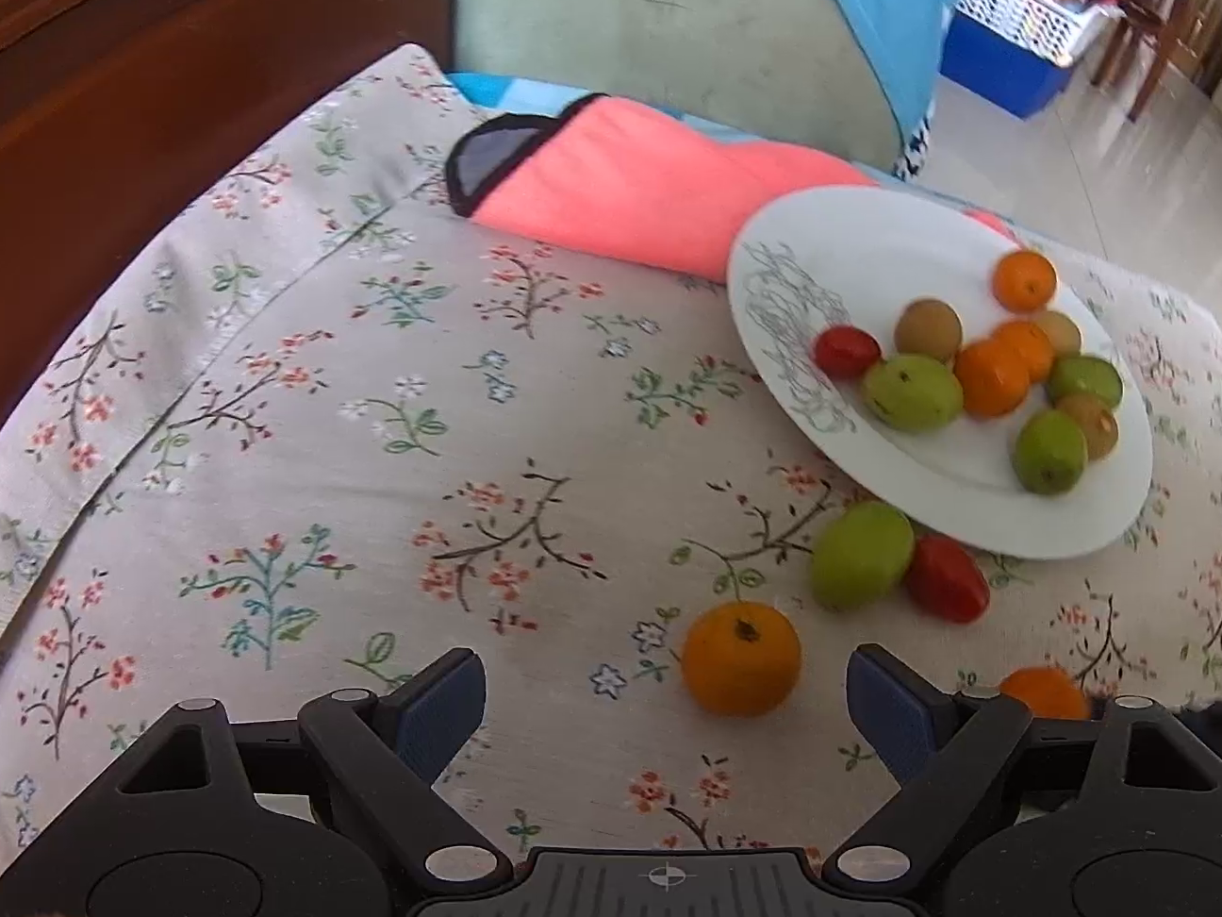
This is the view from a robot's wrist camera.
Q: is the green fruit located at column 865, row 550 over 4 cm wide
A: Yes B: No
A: B
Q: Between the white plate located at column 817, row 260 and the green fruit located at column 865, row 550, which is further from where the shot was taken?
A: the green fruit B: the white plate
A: B
